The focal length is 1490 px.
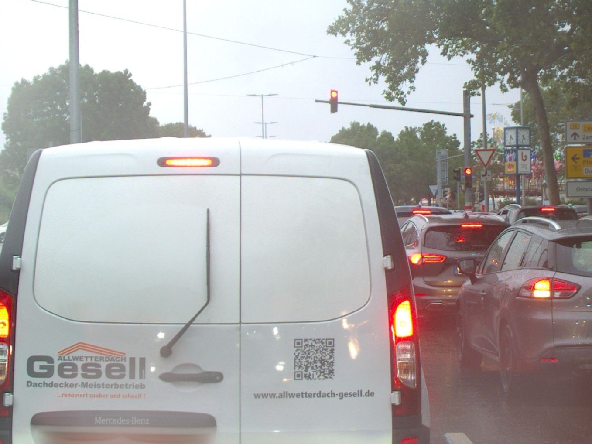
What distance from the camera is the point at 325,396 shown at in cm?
549

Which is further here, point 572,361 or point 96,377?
point 572,361

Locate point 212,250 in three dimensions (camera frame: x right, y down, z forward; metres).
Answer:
(-0.31, 0.10, 5.49)

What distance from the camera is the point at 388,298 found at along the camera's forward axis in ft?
18.2

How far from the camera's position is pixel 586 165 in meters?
43.6

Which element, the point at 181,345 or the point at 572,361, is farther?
the point at 572,361

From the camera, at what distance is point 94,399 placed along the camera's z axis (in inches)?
214

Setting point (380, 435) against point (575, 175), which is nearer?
point (380, 435)

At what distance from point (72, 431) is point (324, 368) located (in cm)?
95

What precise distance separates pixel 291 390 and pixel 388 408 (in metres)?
0.37

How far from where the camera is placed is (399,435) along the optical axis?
550 cm

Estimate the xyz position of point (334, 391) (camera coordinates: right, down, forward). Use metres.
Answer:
(0.14, 0.62, 5.48)

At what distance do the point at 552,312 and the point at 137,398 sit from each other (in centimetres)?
663

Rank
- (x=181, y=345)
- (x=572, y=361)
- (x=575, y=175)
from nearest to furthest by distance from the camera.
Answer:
1. (x=181, y=345)
2. (x=572, y=361)
3. (x=575, y=175)

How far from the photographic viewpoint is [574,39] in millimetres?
38595

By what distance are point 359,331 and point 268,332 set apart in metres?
0.33

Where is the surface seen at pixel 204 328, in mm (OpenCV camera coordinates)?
(-335, 390, 5490)

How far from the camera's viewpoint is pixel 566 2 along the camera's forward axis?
144 ft

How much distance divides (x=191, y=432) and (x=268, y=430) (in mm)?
283

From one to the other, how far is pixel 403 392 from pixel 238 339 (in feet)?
2.11

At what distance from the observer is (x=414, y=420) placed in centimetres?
549

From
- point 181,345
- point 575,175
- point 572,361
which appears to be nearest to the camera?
point 181,345

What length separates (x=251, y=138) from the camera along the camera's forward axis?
549cm
